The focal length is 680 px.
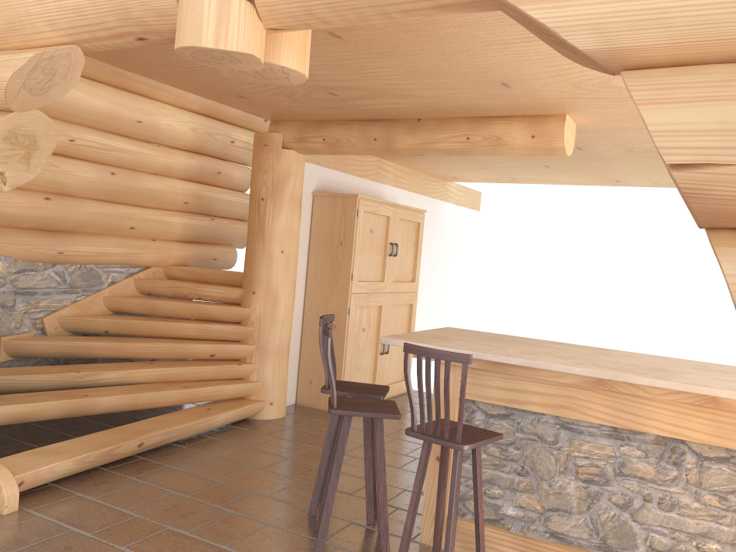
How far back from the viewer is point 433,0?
2.62m

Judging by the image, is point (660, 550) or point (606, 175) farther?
point (606, 175)

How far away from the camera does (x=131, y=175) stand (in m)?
6.94

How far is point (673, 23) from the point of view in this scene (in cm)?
214

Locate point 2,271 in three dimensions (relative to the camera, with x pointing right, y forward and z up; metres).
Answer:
(-3.14, 5.83, 0.04)

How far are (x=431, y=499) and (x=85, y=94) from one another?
186 inches

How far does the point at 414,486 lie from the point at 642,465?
4.09 ft

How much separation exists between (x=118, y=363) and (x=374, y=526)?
3.05 m

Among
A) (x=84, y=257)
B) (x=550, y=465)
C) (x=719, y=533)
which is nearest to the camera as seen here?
(x=719, y=533)

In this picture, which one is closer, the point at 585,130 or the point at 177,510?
the point at 177,510

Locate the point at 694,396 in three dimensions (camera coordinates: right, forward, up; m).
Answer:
(1.67, 3.53, -0.62)

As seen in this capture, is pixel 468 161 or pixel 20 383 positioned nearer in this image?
pixel 20 383

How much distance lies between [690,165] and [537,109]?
3.58 meters

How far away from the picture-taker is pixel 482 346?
14.1ft

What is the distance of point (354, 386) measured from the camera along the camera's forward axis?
4.71 metres

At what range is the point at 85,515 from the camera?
4.24 meters

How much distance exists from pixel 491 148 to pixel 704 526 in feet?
11.2

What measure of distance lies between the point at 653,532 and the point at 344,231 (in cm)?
456

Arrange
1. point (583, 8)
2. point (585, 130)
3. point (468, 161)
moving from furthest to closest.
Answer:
1. point (468, 161)
2. point (585, 130)
3. point (583, 8)

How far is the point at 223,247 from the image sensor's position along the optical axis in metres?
8.28

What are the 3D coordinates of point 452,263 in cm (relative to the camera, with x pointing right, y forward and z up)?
(142, 1161, 21)

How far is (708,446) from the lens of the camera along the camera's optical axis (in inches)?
141

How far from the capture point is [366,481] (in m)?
4.52
